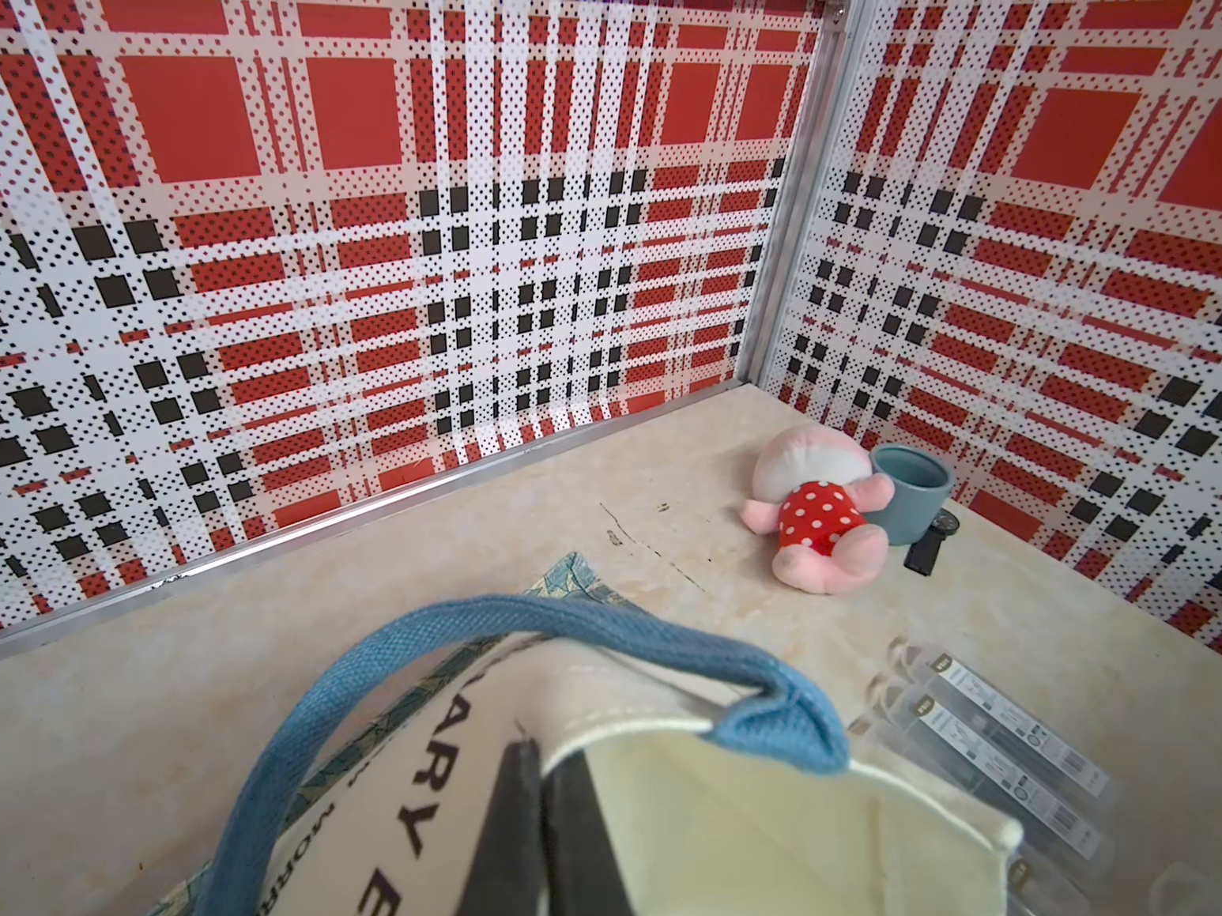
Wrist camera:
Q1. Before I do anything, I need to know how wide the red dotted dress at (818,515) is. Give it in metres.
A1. Maybe 0.071 m.

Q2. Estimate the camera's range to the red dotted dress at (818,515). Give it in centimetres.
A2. It's about 49.6 cm away.

